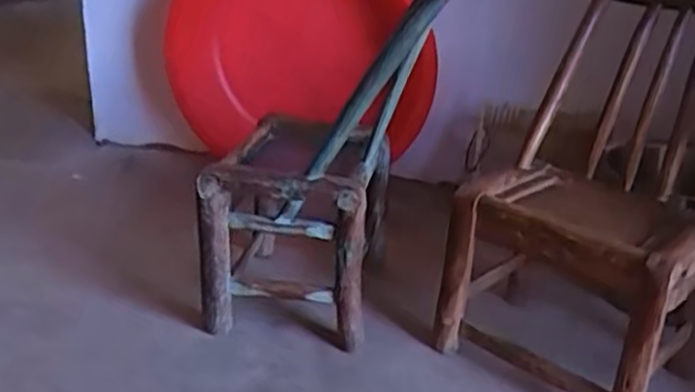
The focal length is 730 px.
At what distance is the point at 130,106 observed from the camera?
1.78 m

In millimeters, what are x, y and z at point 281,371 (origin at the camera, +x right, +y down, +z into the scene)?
(-102, 273, 1156)

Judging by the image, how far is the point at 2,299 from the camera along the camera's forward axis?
50.83 inches

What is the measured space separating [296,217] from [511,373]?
1.401 ft

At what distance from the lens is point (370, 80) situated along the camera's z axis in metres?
1.07

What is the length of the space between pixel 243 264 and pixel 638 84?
90.7 cm

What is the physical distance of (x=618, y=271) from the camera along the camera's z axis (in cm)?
107.7

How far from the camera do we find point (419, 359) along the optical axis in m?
1.21

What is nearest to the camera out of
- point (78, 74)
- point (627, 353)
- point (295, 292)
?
point (627, 353)

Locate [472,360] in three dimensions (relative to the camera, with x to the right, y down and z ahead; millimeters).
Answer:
(209, 274, 1209)

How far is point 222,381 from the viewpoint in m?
1.15

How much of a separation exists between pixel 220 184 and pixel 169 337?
288 mm

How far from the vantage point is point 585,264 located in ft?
3.62

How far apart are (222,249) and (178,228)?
70.0 cm

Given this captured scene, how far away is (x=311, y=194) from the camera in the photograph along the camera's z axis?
1.13 metres

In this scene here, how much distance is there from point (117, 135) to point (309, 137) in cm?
71.6

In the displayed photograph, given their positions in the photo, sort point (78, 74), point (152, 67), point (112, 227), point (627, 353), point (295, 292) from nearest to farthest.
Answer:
point (627, 353)
point (295, 292)
point (152, 67)
point (112, 227)
point (78, 74)

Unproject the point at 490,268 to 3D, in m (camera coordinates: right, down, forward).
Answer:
(0.273, 0.137, 1.372)

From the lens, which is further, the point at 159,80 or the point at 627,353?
the point at 159,80

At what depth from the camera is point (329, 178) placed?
3.640 feet

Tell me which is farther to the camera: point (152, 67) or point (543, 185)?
point (152, 67)

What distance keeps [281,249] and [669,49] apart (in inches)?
33.36

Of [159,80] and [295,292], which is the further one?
[159,80]
